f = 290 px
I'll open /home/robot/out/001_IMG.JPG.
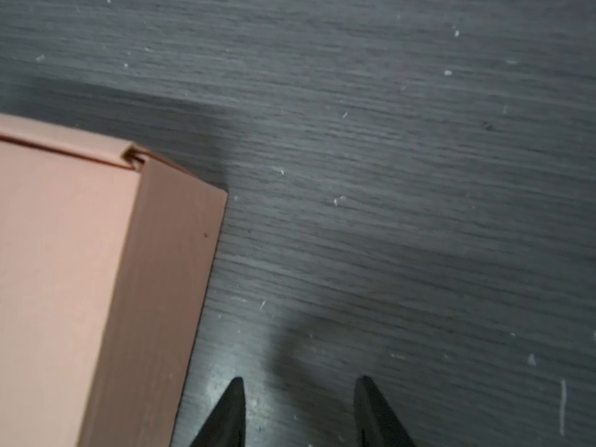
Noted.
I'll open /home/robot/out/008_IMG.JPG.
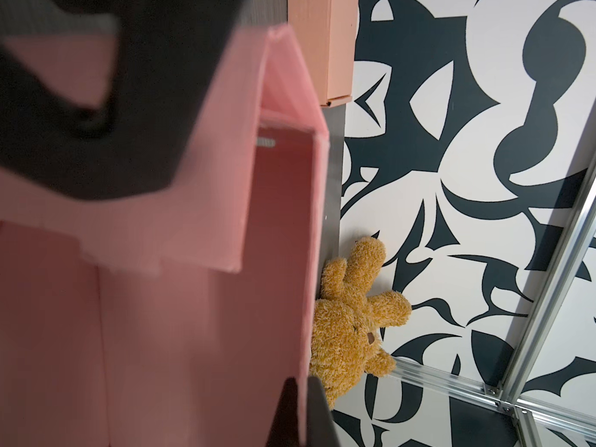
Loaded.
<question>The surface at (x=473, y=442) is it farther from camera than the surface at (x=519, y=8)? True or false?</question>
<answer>True.</answer>
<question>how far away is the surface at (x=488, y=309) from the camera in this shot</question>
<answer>0.620 metres.</answer>
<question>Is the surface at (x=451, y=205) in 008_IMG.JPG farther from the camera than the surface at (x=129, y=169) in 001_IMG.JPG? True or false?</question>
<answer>True.</answer>
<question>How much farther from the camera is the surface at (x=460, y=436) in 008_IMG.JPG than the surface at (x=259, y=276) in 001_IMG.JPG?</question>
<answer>0.507 metres.</answer>
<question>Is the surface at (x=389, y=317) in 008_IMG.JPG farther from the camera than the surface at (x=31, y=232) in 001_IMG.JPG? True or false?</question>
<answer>True.</answer>
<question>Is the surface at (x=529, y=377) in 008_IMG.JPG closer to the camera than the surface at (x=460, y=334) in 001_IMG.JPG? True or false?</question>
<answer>False.</answer>
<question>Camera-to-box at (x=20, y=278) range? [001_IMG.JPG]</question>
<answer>0.085 metres.</answer>
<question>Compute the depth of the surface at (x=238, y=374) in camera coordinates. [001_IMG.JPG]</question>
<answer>0.112 metres.</answer>
